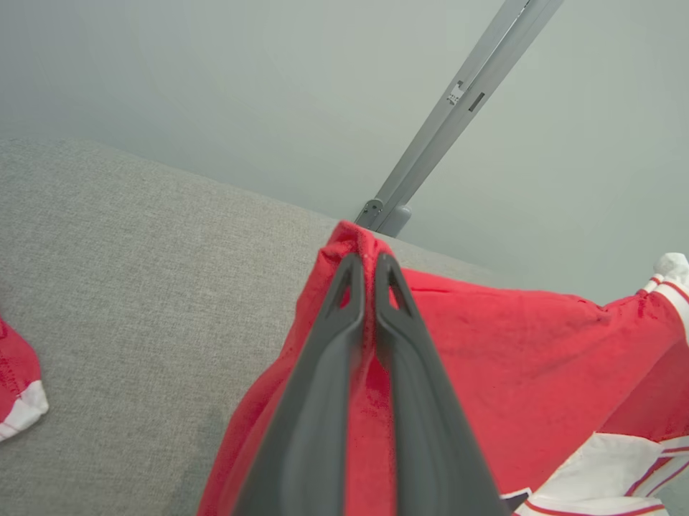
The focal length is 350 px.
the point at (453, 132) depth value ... 0.610 meters
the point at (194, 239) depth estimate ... 0.289 meters
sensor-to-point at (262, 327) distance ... 0.262 meters
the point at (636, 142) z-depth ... 0.623 meters
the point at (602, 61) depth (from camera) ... 0.519 meters
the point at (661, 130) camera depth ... 0.605 meters
